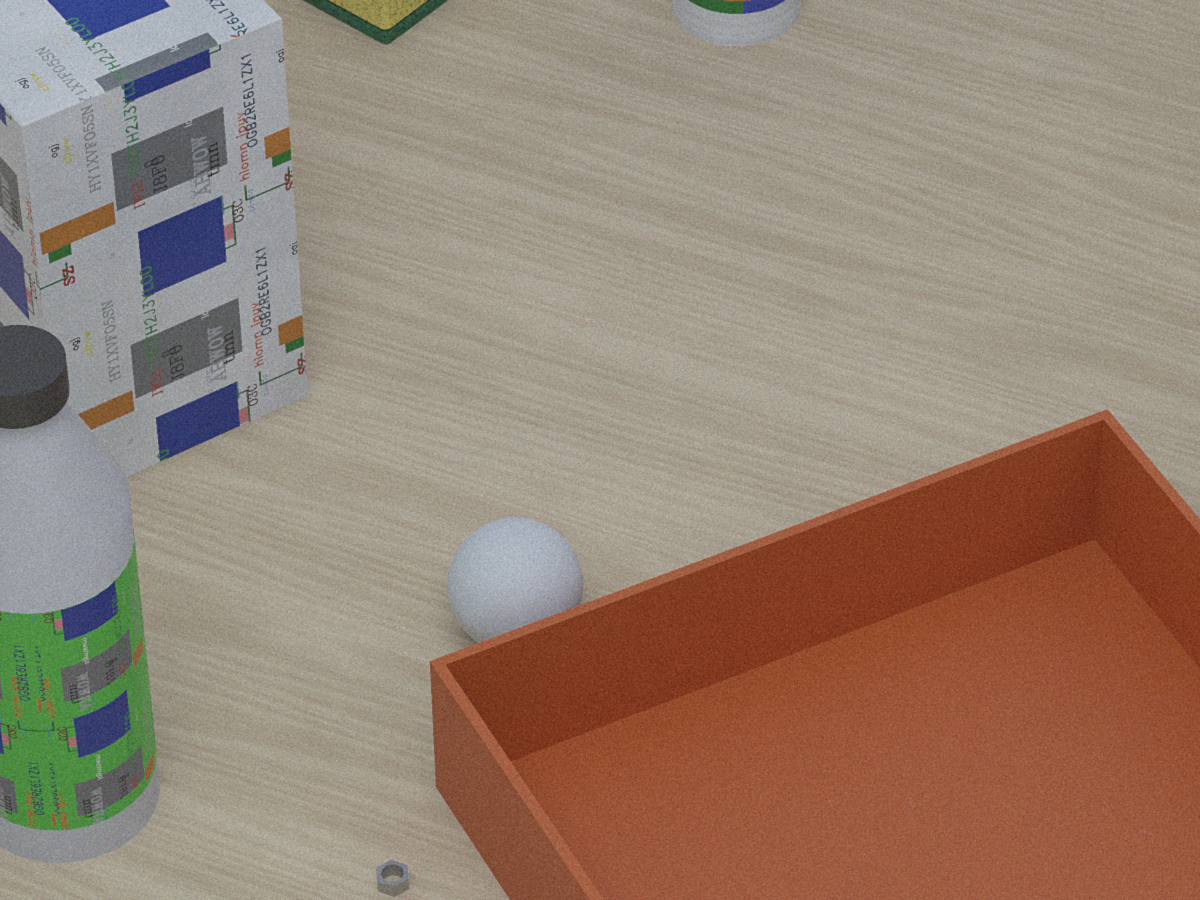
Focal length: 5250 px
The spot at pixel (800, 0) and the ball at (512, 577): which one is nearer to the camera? the ball at (512, 577)
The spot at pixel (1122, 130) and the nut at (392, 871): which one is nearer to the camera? the nut at (392, 871)
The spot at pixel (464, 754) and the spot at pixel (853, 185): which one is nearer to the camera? the spot at pixel (464, 754)
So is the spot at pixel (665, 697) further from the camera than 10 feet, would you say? nope
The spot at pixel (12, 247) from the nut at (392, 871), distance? 0.8 feet
